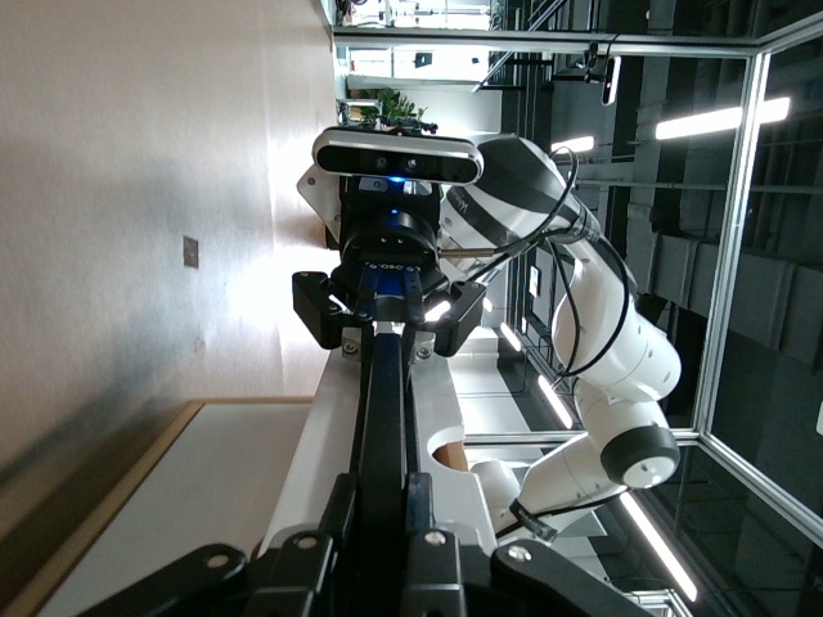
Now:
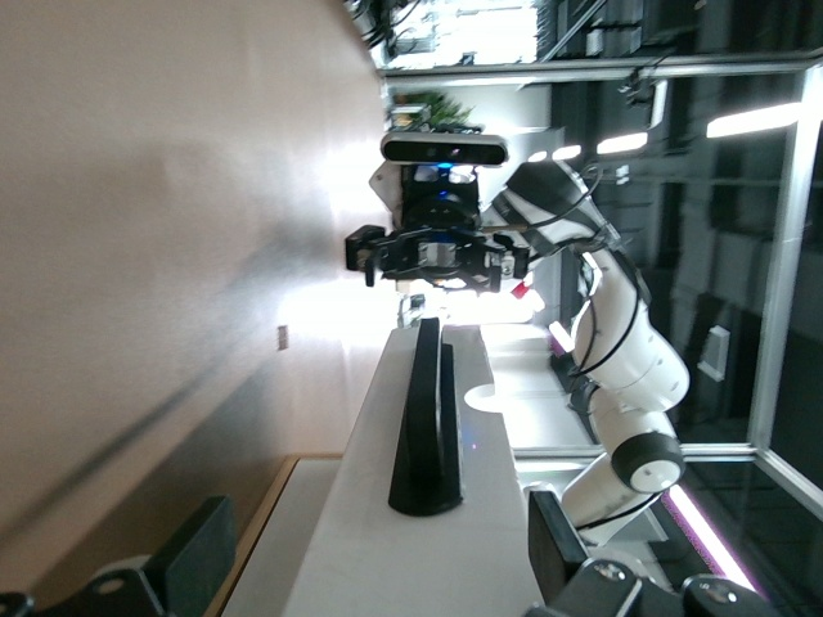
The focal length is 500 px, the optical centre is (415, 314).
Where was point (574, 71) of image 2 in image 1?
[531, 42]
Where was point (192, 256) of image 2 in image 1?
[30, 75]
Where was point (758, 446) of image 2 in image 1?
[700, 431]
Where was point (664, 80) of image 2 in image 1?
[619, 58]
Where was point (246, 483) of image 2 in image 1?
[124, 418]
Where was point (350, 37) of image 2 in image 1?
out of view
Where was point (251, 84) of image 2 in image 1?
out of view
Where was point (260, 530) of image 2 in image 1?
[141, 478]
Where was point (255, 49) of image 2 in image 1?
out of view
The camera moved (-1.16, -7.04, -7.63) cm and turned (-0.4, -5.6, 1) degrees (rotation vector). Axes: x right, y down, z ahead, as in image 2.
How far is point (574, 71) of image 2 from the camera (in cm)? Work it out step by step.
In image 1: (531, 42)
Lens distortion: small
Without the rotation = (531, 42) rotated by (0.4, 5.6, -1) degrees = (579, 27)
Parallax in y = 27 - 71 = -44 px
Pixels from centre = 27 - 314 = -287 px
Depth = (focal length * move down - pixels from centre * move ahead) / parallax = (500 * (-7.04) - (-287) * (-7.63)) / (-44) = (-3520 - 2189.81) / (-44) = -5709.81 / (-44) = 129.8 cm
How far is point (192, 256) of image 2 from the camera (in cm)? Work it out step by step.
In image 1: (30, 75)
Lens distortion: small
Without the rotation = (30, 75) rotated by (0.4, 5.6, -1) degrees = (98, 93)
Parallax in y = 93 - 256 = -163 px
Pixels from centre = 93 - 314 = -221 px
Depth = (focal length * move down - pixels from centre * move ahead) / parallax = (500 * (-7.04) - (-221) * (-7.63)) / (-163) = (-3520 - 1686.23) / (-163) = -5206.23 / (-163) = 31.9 cm
